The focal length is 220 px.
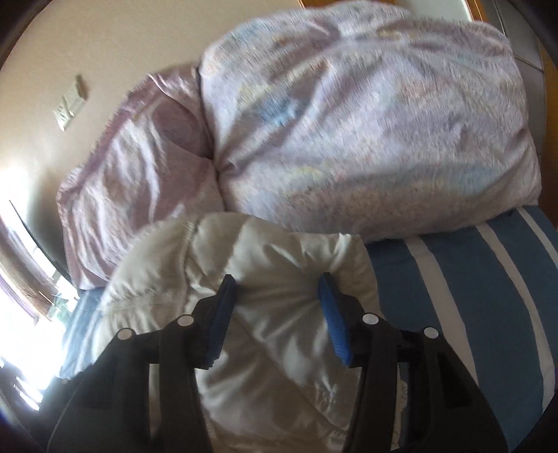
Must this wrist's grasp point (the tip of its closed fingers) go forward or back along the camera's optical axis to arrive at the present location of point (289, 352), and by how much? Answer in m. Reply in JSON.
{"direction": "back", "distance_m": 0.034}

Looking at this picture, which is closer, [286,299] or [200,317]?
[200,317]

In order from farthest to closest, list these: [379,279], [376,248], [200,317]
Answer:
[376,248], [379,279], [200,317]

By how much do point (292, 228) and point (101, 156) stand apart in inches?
15.92

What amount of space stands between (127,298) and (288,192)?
19.6 cm

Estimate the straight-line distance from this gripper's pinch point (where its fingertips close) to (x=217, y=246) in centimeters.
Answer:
4.7

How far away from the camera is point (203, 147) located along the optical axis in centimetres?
29.6

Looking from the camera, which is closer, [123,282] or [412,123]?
[123,282]

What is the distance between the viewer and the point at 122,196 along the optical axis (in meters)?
0.280

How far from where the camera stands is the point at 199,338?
0.223ft

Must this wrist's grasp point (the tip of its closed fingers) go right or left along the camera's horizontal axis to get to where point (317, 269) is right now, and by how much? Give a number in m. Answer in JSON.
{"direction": "right", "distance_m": 0.022}

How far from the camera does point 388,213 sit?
220 mm

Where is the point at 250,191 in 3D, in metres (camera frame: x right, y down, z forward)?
(-0.034, -0.046, 0.270)

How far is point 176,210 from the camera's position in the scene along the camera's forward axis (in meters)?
0.280

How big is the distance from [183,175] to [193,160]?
0.026 m

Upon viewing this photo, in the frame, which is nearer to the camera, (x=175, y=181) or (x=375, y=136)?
(x=375, y=136)

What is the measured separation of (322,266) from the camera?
0.389 ft

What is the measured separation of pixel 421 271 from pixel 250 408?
234 mm

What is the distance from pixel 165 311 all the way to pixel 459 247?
0.330 meters

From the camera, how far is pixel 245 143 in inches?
10.34

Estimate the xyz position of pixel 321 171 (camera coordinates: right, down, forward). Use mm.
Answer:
(47, -60, 221)

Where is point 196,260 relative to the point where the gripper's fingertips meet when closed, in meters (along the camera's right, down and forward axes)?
(-0.054, -0.015, 0.001)

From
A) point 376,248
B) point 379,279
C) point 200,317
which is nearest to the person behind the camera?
point 200,317

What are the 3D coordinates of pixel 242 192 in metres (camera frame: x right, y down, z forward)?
(-0.047, -0.046, 0.278)

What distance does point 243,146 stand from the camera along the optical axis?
266 millimetres

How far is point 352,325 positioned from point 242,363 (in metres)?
0.060

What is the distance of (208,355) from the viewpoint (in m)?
0.063
